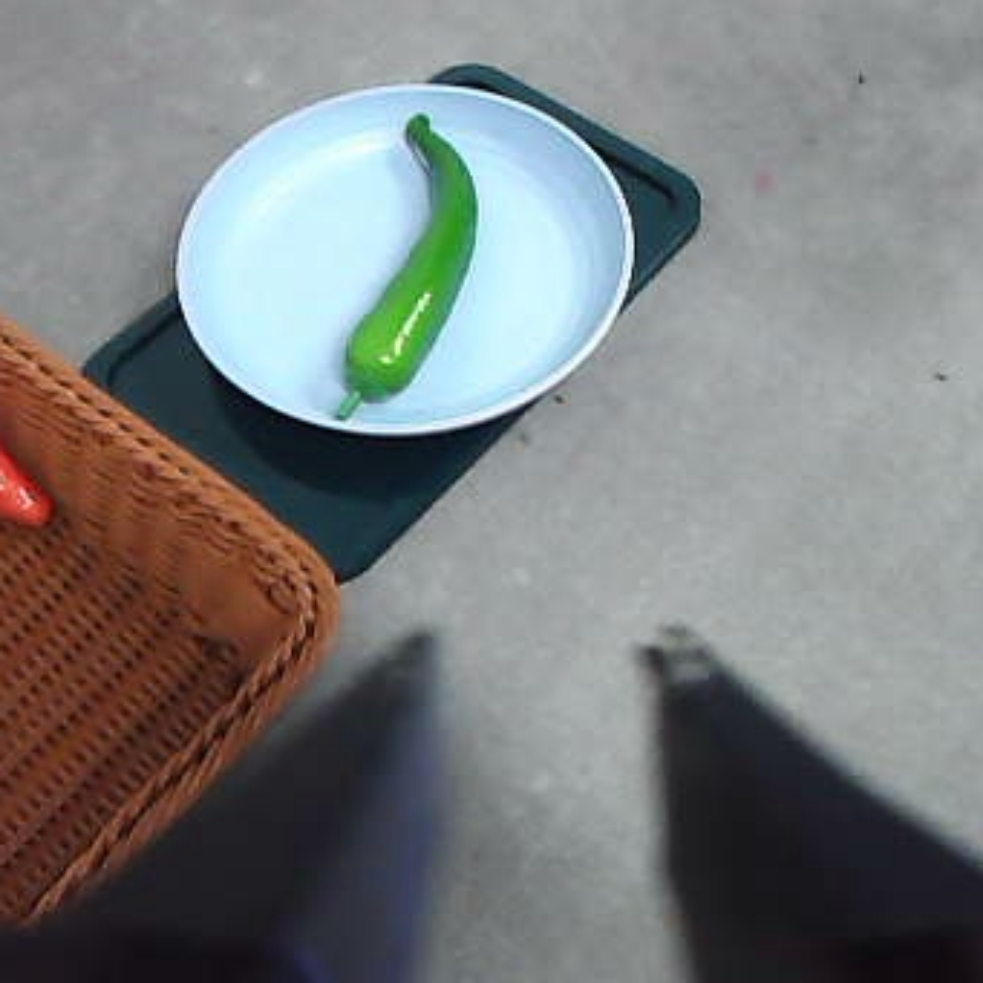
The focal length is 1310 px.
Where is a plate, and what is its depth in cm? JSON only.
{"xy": [304, 226], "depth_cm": 61.5}
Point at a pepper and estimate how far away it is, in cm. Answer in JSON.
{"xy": [387, 350], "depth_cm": 55.0}
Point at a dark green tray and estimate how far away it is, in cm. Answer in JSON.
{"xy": [347, 491], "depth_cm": 53.6}
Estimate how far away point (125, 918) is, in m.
0.076
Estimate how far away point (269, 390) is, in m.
0.553
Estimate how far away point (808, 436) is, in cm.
55.1
